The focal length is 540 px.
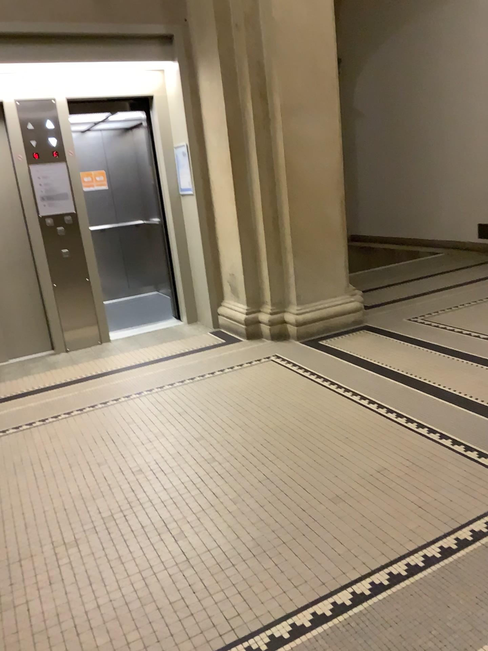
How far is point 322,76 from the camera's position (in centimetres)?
442

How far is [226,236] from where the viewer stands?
15.9 ft

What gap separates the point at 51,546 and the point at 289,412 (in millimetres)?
1521

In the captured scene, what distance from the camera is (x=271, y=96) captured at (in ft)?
13.9

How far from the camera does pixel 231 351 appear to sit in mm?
4426

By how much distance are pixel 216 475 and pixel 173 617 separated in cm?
89

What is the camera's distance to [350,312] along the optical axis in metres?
4.88

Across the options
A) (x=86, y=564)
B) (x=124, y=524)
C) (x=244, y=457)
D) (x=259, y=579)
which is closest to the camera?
(x=259, y=579)

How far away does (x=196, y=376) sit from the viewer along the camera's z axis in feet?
13.1

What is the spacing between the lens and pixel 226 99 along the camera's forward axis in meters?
4.47

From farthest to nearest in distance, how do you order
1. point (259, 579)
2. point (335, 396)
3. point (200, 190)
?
1. point (200, 190)
2. point (335, 396)
3. point (259, 579)

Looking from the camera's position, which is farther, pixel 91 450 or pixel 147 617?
pixel 91 450

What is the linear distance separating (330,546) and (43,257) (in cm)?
375

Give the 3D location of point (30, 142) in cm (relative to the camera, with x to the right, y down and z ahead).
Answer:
(-182, -151, 464)

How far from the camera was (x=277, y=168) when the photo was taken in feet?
14.4

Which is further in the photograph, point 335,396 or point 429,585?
point 335,396

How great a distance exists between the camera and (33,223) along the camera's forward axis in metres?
4.78

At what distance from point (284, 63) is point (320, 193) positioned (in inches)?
41.2

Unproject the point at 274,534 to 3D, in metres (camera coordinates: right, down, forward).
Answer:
(0.13, 0.86, 2.15)

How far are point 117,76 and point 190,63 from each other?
0.68m

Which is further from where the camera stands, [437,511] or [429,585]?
[437,511]

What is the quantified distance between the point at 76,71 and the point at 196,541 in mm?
4070

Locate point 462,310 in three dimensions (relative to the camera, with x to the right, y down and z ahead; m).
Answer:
(1.94, -0.07, 4.77)
